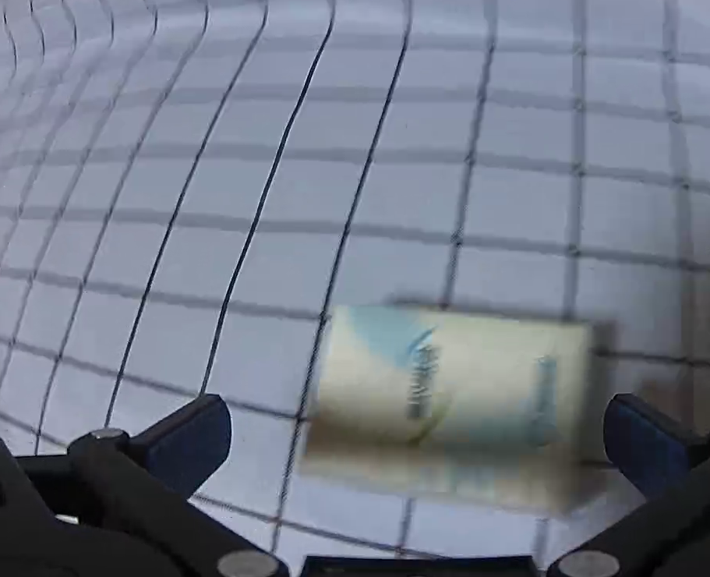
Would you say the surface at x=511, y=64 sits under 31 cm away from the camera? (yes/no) yes
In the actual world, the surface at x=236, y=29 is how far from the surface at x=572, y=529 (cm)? about 27.0 cm
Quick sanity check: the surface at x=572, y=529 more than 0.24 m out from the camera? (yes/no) no
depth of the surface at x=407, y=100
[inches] about 9.0 in
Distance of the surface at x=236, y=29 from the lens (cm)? about 27.7 cm
